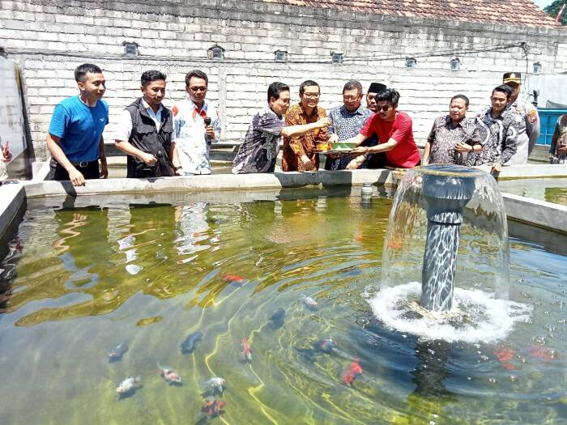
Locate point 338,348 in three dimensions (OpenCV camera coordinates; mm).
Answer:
(325, 798, 2768)

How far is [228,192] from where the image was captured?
641 centimetres

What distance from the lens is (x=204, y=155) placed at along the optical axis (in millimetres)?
6195

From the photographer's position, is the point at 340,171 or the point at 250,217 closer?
the point at 250,217

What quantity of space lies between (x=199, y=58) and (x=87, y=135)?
31.7ft

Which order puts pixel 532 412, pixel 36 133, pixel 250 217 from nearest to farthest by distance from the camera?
pixel 532 412 < pixel 250 217 < pixel 36 133

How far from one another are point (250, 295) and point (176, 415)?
4.42ft

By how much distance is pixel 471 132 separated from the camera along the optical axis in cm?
628

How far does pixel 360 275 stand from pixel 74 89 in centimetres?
1218

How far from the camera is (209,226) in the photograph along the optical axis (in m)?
5.07

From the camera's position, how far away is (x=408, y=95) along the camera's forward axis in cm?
1680

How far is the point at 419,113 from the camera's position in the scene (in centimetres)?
1700

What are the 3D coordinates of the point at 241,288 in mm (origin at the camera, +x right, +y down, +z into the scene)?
(-315, 574, 3561)

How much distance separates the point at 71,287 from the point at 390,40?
1513 cm

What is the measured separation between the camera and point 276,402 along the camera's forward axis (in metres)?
2.28

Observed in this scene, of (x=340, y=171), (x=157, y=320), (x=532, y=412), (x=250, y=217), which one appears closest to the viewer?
(x=532, y=412)

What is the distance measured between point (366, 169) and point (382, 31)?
10.8 meters

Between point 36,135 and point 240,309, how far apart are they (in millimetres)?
12365

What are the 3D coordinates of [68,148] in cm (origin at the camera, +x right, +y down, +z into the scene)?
(-246, -73, 541)

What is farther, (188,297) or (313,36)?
(313,36)

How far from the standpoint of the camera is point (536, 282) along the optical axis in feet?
12.4

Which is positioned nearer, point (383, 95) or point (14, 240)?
point (14, 240)

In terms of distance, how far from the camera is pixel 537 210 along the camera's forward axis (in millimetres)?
5098
